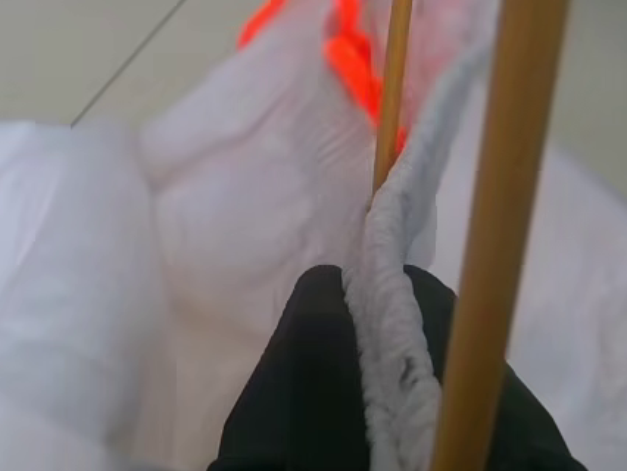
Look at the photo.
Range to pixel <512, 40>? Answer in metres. 0.053 metres
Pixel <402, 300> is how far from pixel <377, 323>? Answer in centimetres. 0.4 centimetres
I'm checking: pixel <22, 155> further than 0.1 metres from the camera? yes
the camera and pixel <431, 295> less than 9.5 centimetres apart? yes
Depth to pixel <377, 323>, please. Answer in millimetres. 68 millimetres
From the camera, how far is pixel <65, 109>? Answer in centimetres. 31.5 centimetres
